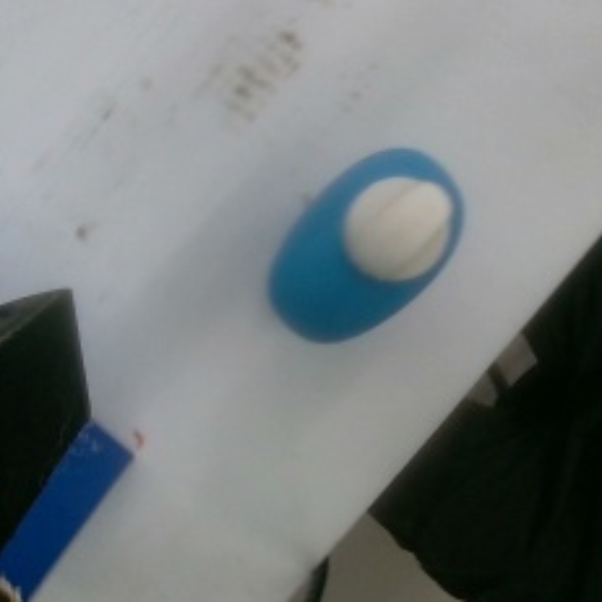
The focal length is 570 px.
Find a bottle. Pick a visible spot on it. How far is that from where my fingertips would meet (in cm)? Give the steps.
Where the fingertips would meet: pixel (353, 327), depth ≈ 11.4 cm
Bottle: pixel (319, 282), depth ≈ 20.3 cm
Forward = object depth - fingertip depth = 20.3 - 11.4 = 8.9 cm
Right of the fingertips ≈ -0.5 cm
Down from the fingertips ≈ -1.0 cm
Total distance = √(forward² + right² + down²) = √(8.9² + (-0.5)² + (-1.0)²) = 9.0 cm
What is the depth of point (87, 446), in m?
0.33
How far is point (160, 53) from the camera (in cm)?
35.6
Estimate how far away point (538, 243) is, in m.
0.38
